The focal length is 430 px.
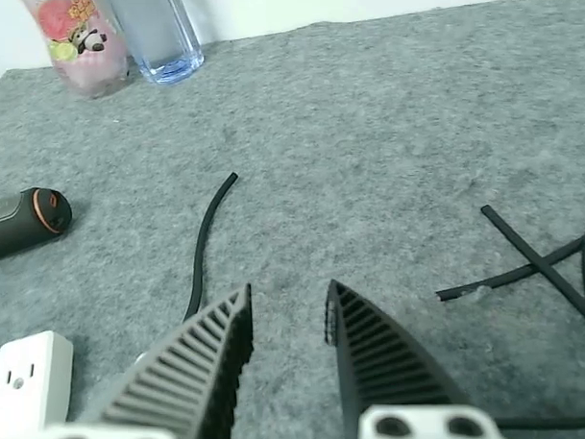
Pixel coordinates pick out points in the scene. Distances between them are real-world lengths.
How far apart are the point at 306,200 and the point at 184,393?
194mm

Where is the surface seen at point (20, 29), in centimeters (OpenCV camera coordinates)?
(-29.0, -20.3, 46.5)

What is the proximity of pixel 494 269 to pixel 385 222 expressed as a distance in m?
0.061

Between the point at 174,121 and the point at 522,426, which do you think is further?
the point at 174,121

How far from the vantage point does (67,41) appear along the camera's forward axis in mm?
378

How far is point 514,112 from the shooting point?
0.925 ft

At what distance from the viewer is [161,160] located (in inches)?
13.15

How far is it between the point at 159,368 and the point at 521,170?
23.1 centimetres

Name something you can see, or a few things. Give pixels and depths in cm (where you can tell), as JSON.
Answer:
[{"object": "socket", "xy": [29, 385], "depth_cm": 20.5}, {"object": "dark cylinder", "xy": [23, 223], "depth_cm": 28.1}, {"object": "pink container", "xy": [81, 35], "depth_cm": 37.9}, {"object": "clear bottle", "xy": [157, 35]}]

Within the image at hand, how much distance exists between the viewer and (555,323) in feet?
0.620

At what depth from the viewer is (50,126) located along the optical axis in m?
0.409

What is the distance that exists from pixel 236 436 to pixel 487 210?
169 mm

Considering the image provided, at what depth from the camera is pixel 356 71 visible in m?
0.355

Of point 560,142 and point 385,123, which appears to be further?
point 385,123

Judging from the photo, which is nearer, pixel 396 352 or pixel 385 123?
pixel 396 352

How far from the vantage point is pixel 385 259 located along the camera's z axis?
0.230 meters

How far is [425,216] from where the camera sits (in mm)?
243

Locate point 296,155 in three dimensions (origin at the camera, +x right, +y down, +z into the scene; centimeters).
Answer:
(0.3, -4.5, 30.2)
